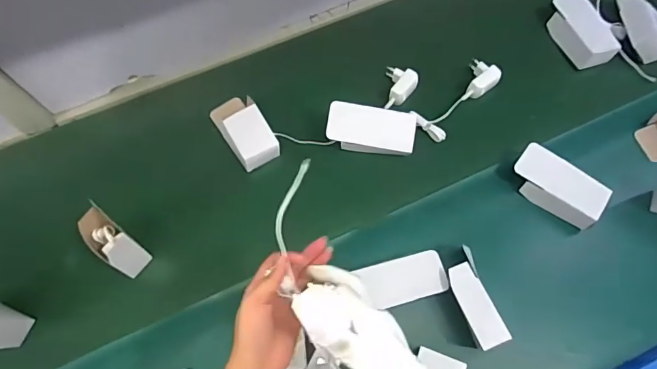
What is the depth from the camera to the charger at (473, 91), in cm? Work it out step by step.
Edges: (423, 130), (499, 68)
Physical size across the line of sight ~ 17.3 cm
Size in the image = sqrt((499 - 423)**2 + (130 - 68)**2) = 98 px
Focal length ~ 440 px
Depth = focal length * physical size / size in the image = 440 * 17.3 / 98 = 77.7 cm
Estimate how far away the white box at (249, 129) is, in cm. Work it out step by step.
Edges: (227, 101), (265, 163)
Physical size across the line of sight ~ 12.7 cm
Size in the image = sqrt((265 - 227)**2 + (163 - 101)**2) = 73 px
Depth = focal length * physical size / size in the image = 440 * 12.7 / 73 = 76.5 cm
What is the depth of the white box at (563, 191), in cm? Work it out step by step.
Edges: (515, 162), (602, 214)
Physical size across the line of sight ~ 16.2 cm
Size in the image = sqrt((602 - 515)**2 + (214 - 162)**2) = 101 px
Depth = focal length * physical size / size in the image = 440 * 16.2 / 101 = 70.6 cm
